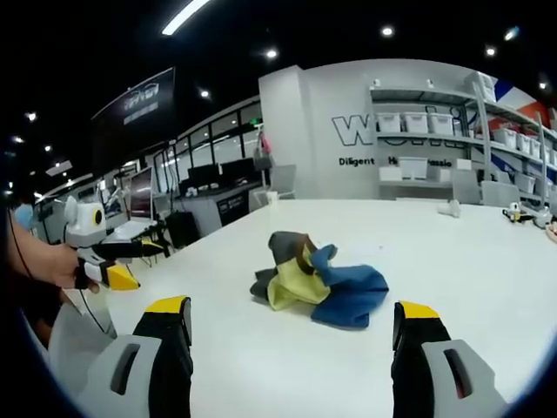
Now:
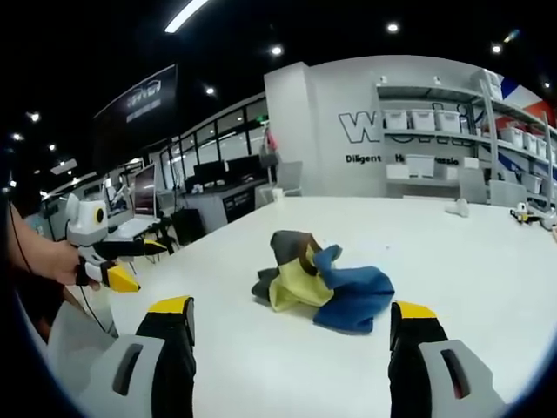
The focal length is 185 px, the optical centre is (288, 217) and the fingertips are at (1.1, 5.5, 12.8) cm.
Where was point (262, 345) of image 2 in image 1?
[262, 342]
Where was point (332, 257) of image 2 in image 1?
[328, 256]
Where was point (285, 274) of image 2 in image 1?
[284, 273]
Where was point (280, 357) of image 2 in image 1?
[280, 353]
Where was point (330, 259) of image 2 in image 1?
[327, 258]
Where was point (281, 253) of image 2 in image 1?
[279, 253]
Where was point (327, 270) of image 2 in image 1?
[324, 268]
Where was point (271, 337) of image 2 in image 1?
[271, 334]
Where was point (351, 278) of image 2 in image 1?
[346, 276]
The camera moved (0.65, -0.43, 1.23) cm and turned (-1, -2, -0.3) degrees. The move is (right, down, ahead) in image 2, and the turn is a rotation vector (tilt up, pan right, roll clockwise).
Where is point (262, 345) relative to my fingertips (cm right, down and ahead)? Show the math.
Match in image 1: (262, 342)
Lens distortion: too large to triangulate
Depth ≈ 24.9 cm
Right of the camera ≈ -4.4 cm
Down from the camera ≈ 20.9 cm
Offset = (right, down, depth) - fingertips = (-4.4, 20.9, 24.9) - (1.1, 5.5, 12.8) = (-5.5, 15.4, 12.1) cm
If I closed now, would that point be between the fingertips? no
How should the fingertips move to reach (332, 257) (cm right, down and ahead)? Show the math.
Match in image 1: (328, 256)
Lens distortion: small
Without the rotation = (328, 256) rotated by (1, 2, 0.3) degrees = (334, 253)
Disparity in y = 253 - 257 = -4 px, too small to triangulate
Depth ≈ 29.4 cm
Right of the camera ≈ 7.1 cm
Down from the camera ≈ 6.5 cm
Offset = (right, down, depth) - fingertips = (7.1, 6.5, 29.4) - (1.1, 5.5, 12.8) = (6.0, 1.0, 16.6) cm
If I closed now, would that point be between the fingertips? no
